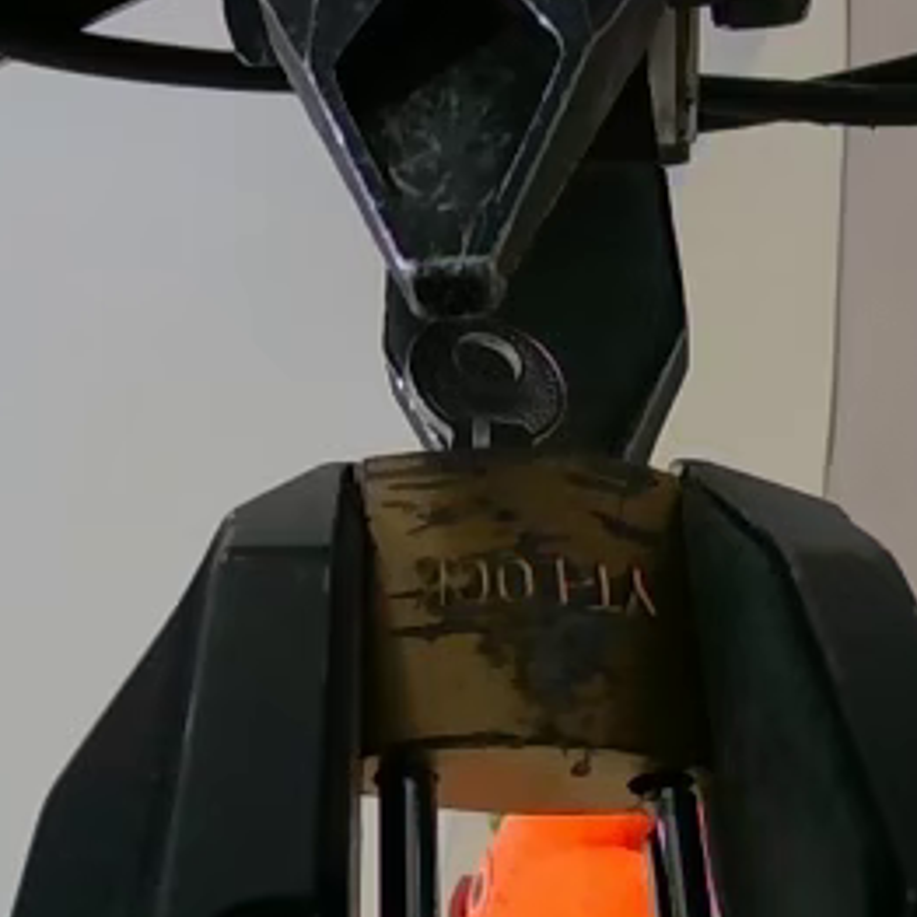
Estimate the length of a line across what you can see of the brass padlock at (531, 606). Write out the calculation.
Actual size ≈ 2.5 cm
Edge pixels: (530, 455), (534, 808)
Size in the image = sqrt((534 - 530)^2 + (808 - 455)^2) = 353 px
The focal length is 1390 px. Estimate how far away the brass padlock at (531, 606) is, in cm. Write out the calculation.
Depth = focal length * actual size / size in the image = 1390 * 2.5 / 353 = 9.8 cm
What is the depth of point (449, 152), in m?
0.091
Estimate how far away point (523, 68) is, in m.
0.091
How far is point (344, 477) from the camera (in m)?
0.098
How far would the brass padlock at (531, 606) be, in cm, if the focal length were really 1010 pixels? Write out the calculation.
Depth = focal length * actual size / size in the image = 1010 * 2.5 / 353 = 7.2 cm
